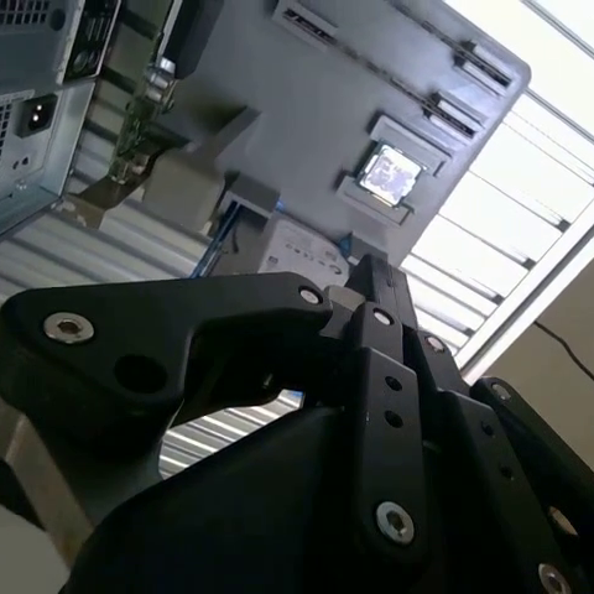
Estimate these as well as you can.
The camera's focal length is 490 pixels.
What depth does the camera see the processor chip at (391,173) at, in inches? 13.3in
